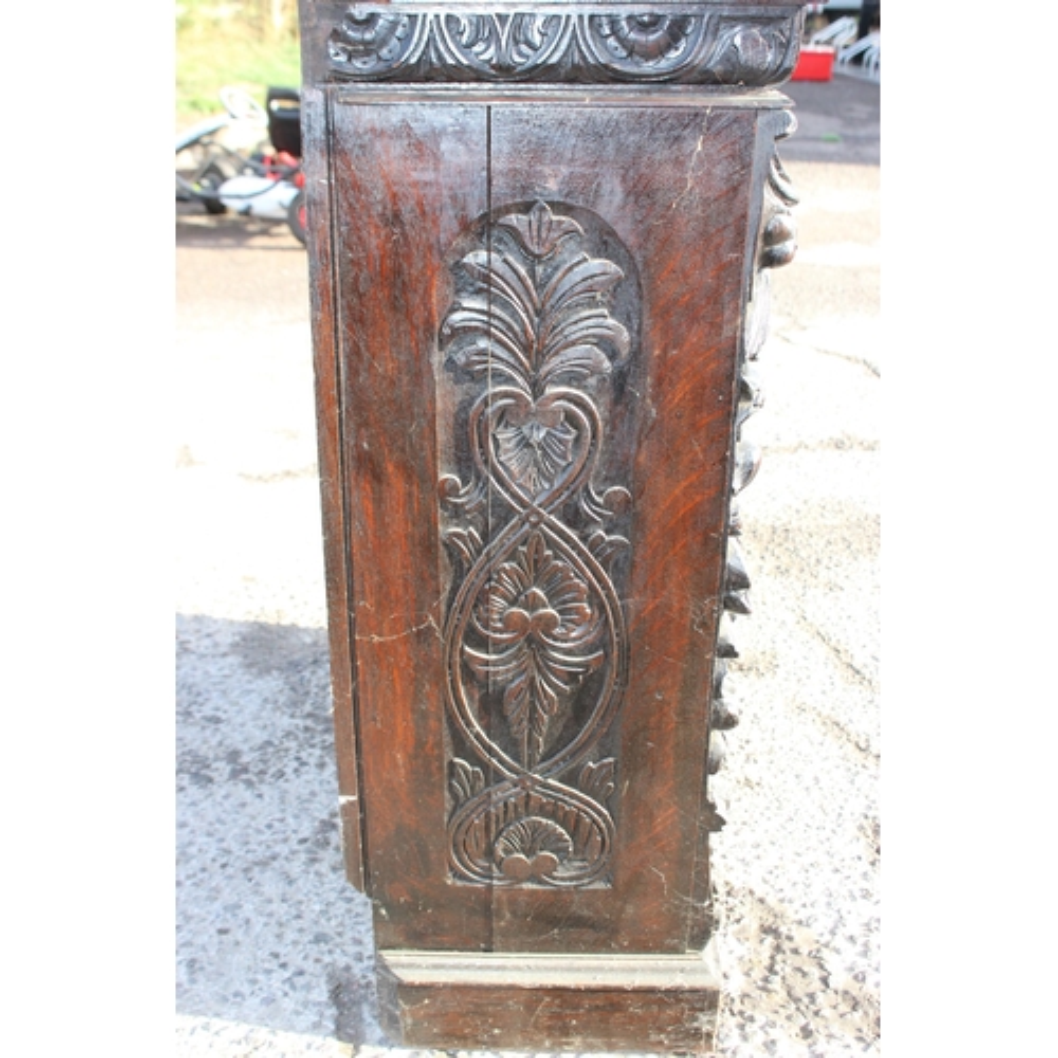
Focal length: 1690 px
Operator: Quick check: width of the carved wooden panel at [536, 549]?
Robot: 0.18 meters.
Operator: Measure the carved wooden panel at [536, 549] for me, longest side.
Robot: 0.70 meters.
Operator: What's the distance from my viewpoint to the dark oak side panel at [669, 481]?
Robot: 1.72 meters.
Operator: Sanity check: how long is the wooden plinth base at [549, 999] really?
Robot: 0.39 meters.
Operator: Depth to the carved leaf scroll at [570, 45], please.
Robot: 1.56 meters.
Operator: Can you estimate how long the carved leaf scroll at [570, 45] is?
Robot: 0.43 meters.
